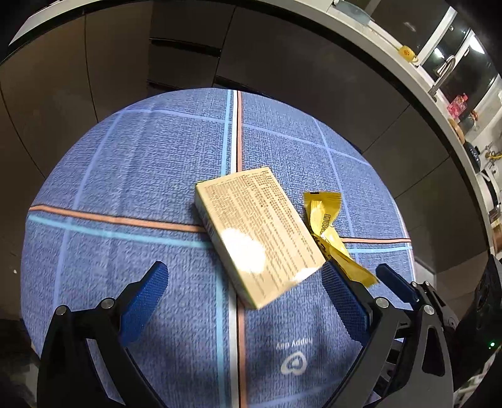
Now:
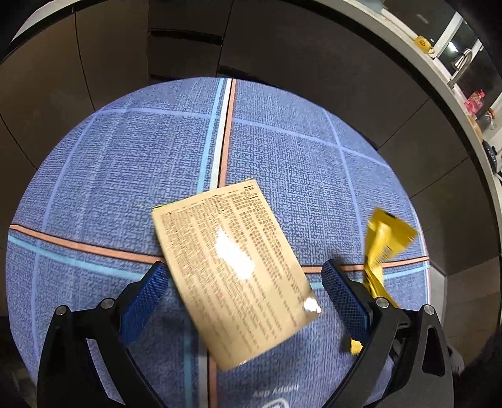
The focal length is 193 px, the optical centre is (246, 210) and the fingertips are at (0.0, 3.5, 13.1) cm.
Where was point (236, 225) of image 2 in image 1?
[260, 195]
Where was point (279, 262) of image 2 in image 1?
[291, 222]
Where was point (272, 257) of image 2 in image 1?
[286, 218]
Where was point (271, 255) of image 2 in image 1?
[285, 216]
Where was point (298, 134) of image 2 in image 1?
[294, 137]
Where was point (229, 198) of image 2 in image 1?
[253, 178]
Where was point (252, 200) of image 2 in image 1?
[268, 180]
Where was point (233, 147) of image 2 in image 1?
[245, 146]
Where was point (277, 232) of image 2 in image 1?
[287, 202]
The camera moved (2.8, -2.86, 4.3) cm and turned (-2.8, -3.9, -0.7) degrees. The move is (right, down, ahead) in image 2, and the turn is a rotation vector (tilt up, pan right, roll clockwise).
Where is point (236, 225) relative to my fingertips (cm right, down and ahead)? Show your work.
Same point in image 1: (260, 195)
Lens distortion: small
Corrected for the turn = (260, 195) rotated by (2.8, 3.9, 0.7) degrees = (274, 186)
Disparity in y = 186 - 225 = -39 px
Pixels from centre = 186 - 210 = -24 px
Depth = (focal length * move down - pixels from centre * move ahead) / disparity = (193 * (-2.86) - (-24) * 4.3) / (-39) = (-551.98 - (-103.2)) / (-39) = -448.78 / (-39) = 11.5 cm
Right of the camera = (x - centre x) * depth / focal length = (236 - 246) * 11.5 / 193 = -0.6 cm
Down from the camera = (y - centre y) * depth / focal length = (225 - 210) * 11.5 / 193 = 0.9 cm
Offset = (right, down, depth) - fingertips = (-0.6, 0.9, 11.5) - (0.0, 3.5, 13.1) = (-0.6, -2.6, -1.6) cm
If I closed now, would that point be between the fingertips? no
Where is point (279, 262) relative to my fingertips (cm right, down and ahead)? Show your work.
Same point in image 1: (291, 222)
Lens distortion: small
Corrected for the turn = (291, 222) rotated by (2.8, 3.9, 0.7) degrees = (305, 213)
Disparity in y = 213 - 262 = -49 px
Pixels from centre = 213 - 210 = 3 px
Depth = (focal length * move down - pixels from centre * move ahead) / disparity = (193 * (-2.86) - 3 * 4.3) / (-49) = (-551.98 - 12.9) / (-49) = -564.88 / (-49) = 11.5 cm
Right of the camera = (x - centre x) * depth / focal length = (279 - 246) * 11.5 / 193 = 2.0 cm
Down from the camera = (y - centre y) * depth / focal length = (262 - 210) * 11.5 / 193 = 3.1 cm
Offset = (right, down, depth) - fingertips = (2.0, 3.1, 11.5) - (0.0, 3.5, 13.1) = (2.0, -0.4, -1.6) cm
If I closed now, would that point be between the fingertips? yes
